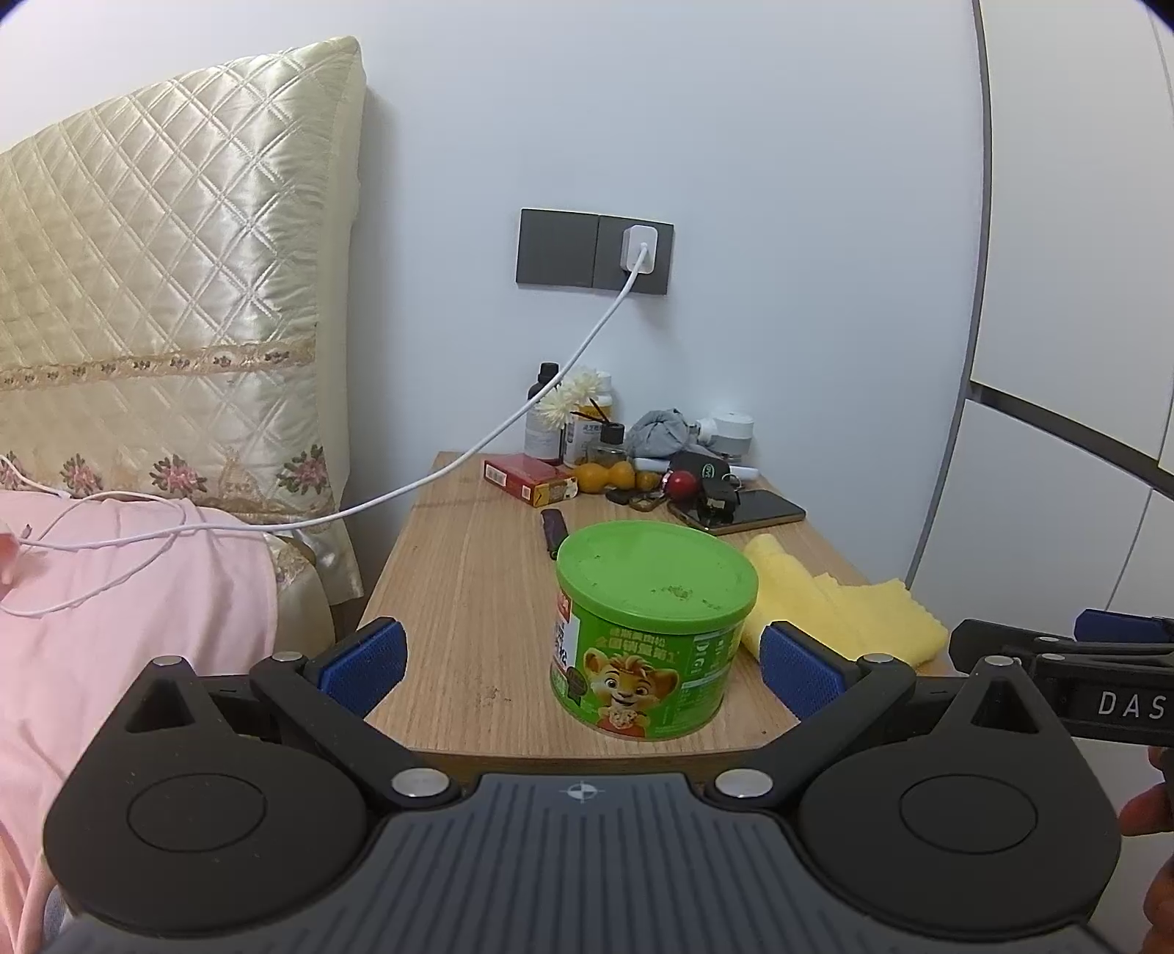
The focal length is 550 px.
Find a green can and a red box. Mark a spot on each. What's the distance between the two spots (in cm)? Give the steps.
Green can: pixel (650, 630), depth ≈ 23.1 cm
Red box: pixel (529, 478), depth ≈ 52.1 cm
Gap across the image ≈ 10.8 cm
Depth gap = 52.1 − 23.1 = 29.0 cm
Total distance = √(gap across the image² + depth gap²) = √(10.8² + 29.0²) = 30.9 cm
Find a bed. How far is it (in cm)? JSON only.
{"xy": [124, 624], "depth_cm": 28.0}
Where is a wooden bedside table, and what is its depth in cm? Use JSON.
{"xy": [469, 587], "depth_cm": 37.4}
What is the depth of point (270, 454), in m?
0.483
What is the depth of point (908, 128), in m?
0.514
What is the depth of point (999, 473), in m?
0.582
